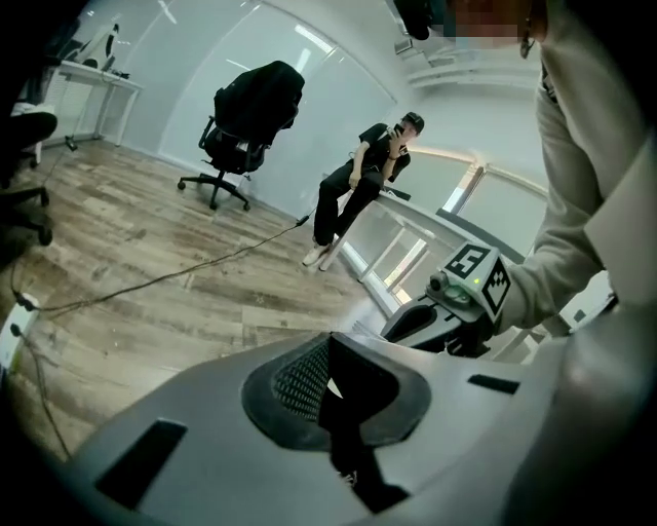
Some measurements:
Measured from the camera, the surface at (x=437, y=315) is 16.8 cm away.
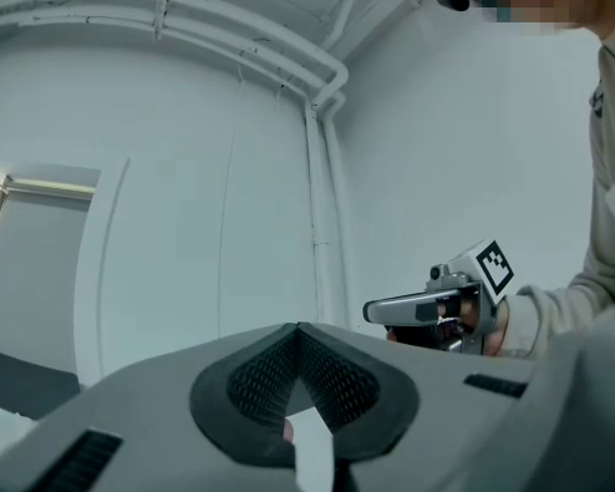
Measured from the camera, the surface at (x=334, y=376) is 7.0 cm away.
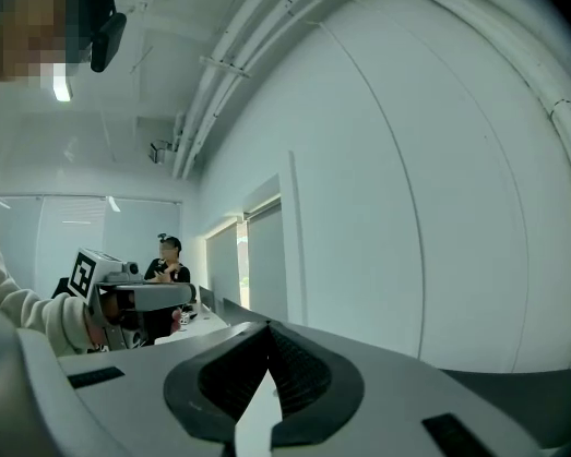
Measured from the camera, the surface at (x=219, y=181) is 172.8 cm away.
